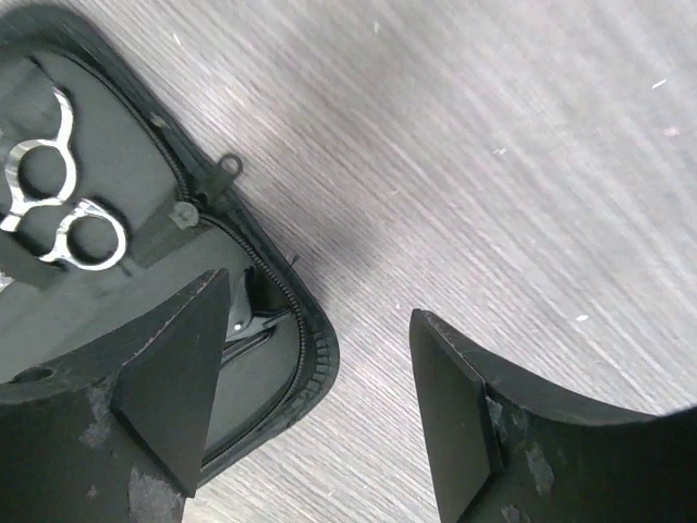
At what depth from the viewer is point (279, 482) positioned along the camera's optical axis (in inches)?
9.65

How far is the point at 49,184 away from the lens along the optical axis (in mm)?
185

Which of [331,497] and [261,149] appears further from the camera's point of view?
[331,497]

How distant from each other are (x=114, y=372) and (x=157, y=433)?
0.058 feet

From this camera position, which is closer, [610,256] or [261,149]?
[261,149]

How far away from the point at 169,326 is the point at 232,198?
98 mm

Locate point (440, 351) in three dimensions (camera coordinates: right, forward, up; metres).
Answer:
(0.021, 0.110, -0.021)

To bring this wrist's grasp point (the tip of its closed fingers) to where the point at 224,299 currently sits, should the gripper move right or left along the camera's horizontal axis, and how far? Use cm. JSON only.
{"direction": "left", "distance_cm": 3.0}

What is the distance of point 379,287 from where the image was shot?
21.9cm

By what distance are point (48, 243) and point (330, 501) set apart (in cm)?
19.0

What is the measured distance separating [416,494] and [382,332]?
100 millimetres

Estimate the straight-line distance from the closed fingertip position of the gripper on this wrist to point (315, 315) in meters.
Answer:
0.047

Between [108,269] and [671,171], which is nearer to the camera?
[108,269]

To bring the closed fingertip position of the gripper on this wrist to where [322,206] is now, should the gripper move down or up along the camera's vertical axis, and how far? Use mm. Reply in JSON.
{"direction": "up", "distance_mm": 41}

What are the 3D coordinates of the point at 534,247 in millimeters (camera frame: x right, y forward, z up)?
(86, 223, 6)

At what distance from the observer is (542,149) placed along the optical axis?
0.210 m

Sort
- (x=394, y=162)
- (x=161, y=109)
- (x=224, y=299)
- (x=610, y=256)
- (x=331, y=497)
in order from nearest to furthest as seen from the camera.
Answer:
(x=224, y=299)
(x=161, y=109)
(x=394, y=162)
(x=610, y=256)
(x=331, y=497)

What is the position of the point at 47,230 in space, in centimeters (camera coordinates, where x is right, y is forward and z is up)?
(-12.5, 18.8, 1.3)

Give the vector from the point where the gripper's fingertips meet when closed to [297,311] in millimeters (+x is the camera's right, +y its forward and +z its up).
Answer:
(-11, 48, -3)

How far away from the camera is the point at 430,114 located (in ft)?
0.656

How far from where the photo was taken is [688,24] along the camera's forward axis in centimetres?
20.1

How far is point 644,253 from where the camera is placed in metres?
0.230

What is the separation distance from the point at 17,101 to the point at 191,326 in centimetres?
13.6

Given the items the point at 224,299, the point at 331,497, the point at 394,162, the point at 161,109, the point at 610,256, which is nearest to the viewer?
the point at 224,299

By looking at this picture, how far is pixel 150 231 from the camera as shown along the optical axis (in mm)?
192

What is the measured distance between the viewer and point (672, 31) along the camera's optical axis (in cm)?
20.1

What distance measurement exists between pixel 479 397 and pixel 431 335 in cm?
3.7
